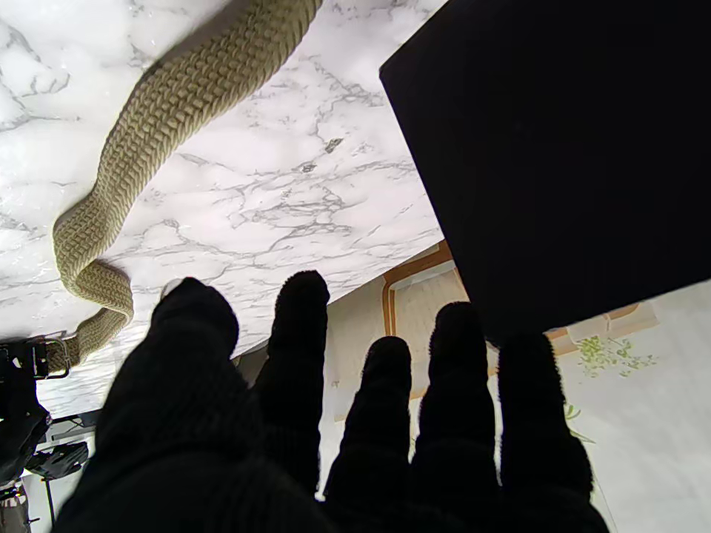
Input: How far off is the surface at (649, 485) from whoever took this picture? [m]
Output: 0.423 meters
Input: For this image, is the camera closer to the surface at (657, 254) or not, when compared with the surface at (478, 198)? True or false?
Output: true
Input: farther from camera: the surface at (233, 112) than the surface at (677, 203)? True or false?
Output: true
Input: between the surface at (487, 261) and the surface at (4, 324) which is further from camera
Output: the surface at (4, 324)
Input: Measure how far the surface at (649, 485) and the surface at (677, 203) are from each other. [m]
Output: 0.452 meters
Input: Report the point-to-point distance between the surface at (487, 261) and the surface at (233, 112). [m]
Output: 0.139 meters
